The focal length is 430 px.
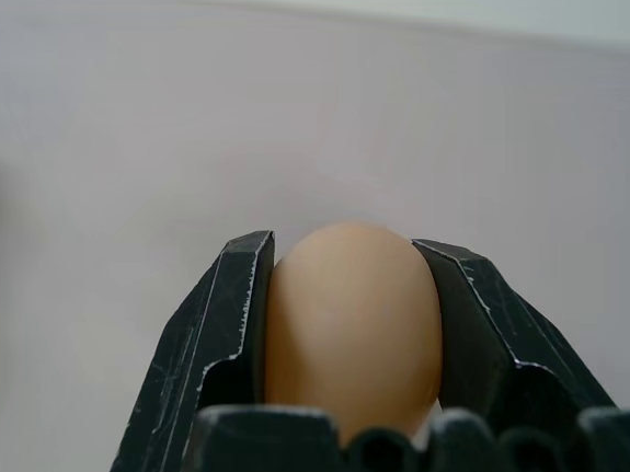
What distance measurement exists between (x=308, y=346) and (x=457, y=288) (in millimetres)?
27

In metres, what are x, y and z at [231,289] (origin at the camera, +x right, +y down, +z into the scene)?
(-0.013, 0.008, 0.068)

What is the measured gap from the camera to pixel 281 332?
0.247 ft

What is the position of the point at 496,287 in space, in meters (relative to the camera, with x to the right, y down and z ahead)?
(0.030, 0.008, 0.071)

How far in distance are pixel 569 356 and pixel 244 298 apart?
0.049 metres

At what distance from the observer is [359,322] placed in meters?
0.073

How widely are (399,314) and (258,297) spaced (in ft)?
0.080

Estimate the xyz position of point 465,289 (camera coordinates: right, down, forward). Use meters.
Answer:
(0.024, 0.009, 0.071)

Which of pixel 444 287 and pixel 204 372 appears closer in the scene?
pixel 204 372

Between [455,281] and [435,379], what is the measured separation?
18mm

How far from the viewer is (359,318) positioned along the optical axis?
0.240 ft

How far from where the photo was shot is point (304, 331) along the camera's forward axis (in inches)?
2.90

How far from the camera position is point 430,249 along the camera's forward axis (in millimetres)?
86

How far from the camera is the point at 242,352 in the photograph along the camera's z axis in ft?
0.194

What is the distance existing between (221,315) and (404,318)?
0.031m

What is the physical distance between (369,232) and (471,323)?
0.090ft

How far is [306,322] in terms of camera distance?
2.93 inches

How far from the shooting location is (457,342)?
73 mm

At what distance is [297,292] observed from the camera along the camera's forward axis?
7.8cm
